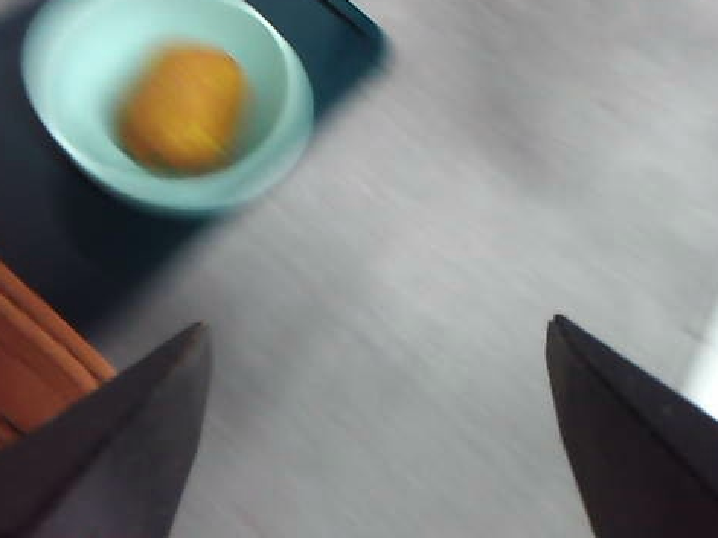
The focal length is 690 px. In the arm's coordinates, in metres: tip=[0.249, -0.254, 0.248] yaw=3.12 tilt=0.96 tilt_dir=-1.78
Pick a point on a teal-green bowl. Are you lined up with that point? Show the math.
Teal-green bowl: pixel (93, 35)
Where the gripper would land if lowered vertically: (254, 511)
Error right in the picture: about -0.105 m
Error up in the picture: about 0.204 m
Picture right, in the arm's axes = (cos(yaw), sin(yaw)) = (cos(3.12), sin(3.12)) = (-1.000, 0.022)
Picture up, in the arm's axes = (-sin(yaw), cos(yaw)) = (-0.022, -1.000)
Move = error right * picture right + error up * picture up = -0.105 * (-1.000, 0.022) + 0.204 * (-0.022, -1.000) = (0.101, -0.206) m
Target = tip + move = (0.249, -0.254) + (0.101, -0.206) = (0.350, -0.460) m
Distance to move = sqrt(0.101^2 + (-0.206)^2) = 0.229 m
Lined up (within 0.02 m)? 0.229 >= 0.02, so no
